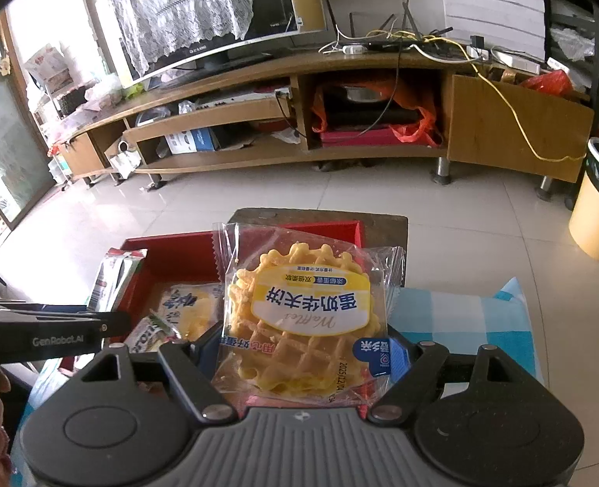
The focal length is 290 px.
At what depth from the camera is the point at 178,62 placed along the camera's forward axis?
2.839ft

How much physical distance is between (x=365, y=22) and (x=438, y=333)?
1023 mm

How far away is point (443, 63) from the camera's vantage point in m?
0.528

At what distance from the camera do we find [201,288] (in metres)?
0.299

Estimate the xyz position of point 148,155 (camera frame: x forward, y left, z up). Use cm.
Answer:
(103.8, 62.0, 37.2)

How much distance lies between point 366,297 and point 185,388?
0.085 metres

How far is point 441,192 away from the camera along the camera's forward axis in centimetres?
77.6

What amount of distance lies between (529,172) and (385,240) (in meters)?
0.589

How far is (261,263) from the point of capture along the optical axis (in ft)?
0.447

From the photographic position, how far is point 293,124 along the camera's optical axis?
0.953 m

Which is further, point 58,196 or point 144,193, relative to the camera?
point 58,196

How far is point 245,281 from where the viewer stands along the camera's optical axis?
0.433ft

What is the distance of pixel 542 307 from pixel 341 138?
66.8 centimetres

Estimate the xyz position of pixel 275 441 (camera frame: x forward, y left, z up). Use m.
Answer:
(0.046, 0.005, -0.038)

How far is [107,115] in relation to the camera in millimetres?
967

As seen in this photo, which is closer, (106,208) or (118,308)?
(118,308)

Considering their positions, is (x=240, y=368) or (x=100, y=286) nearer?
(x=240, y=368)
